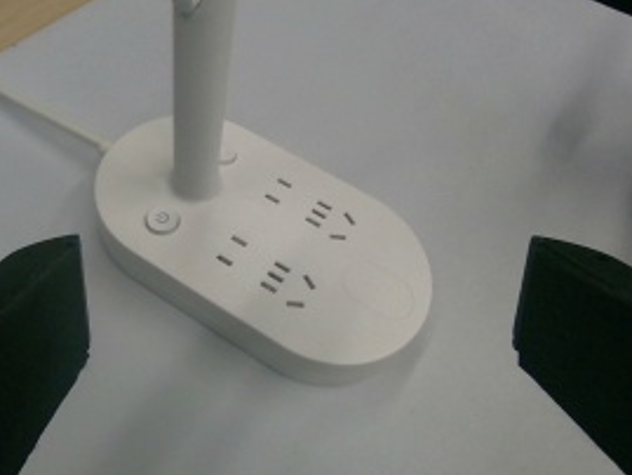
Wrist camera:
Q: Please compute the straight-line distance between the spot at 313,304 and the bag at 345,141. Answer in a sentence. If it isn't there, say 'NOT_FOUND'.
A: NOT_FOUND
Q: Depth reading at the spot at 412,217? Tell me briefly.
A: Depth: 314 mm.
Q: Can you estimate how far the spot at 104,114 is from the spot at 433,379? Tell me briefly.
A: About 243 mm apart.
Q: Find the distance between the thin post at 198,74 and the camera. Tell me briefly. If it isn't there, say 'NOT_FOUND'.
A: About 184 mm from the camera.
